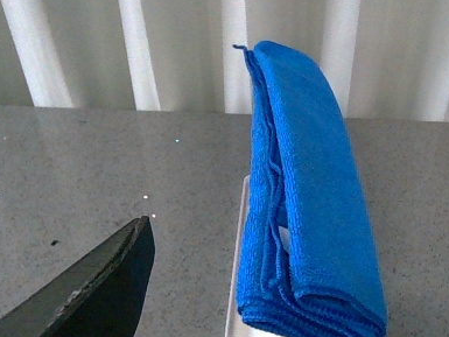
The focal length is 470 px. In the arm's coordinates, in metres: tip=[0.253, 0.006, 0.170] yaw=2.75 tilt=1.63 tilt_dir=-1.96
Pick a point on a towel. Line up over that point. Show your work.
Towel: pixel (313, 191)
Going straight down, the gripper lands: below the image
Offset right in the image ≈ 0.008 m
Offset up in the image ≈ 0.198 m
Image right, in the arm's axes = (cos(yaw), sin(yaw)) = (cos(2.75), sin(2.75)) = (-0.924, 0.382)
Image up, in the arm's axes = (-sin(yaw), cos(yaw)) = (-0.382, -0.924)
Move = offset right × image right + offset up × image up = 0.008 × (-0.924, 0.382) + 0.198 × (-0.382, -0.924) = (-0.083, -0.180) m
Target = tip + move = (0.253, 0.006) + (-0.083, -0.180) = (0.170, -0.174) m
Distance to move = √((-0.083)² + (-0.180)²) = 0.198 m
Lined up before moving (within 0.02 m)? 0.198 ≥ 0.02, so no
